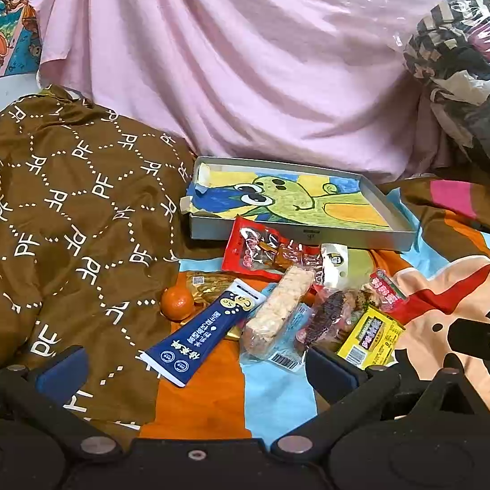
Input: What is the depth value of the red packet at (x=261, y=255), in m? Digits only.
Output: 0.417
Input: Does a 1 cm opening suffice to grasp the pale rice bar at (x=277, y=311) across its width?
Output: no
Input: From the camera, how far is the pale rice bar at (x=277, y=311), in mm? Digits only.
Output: 317
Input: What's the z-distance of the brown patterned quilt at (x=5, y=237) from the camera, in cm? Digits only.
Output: 32.6
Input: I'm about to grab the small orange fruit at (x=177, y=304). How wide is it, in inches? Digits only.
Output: 1.4
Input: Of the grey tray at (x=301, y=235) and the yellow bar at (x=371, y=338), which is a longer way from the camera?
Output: grey tray
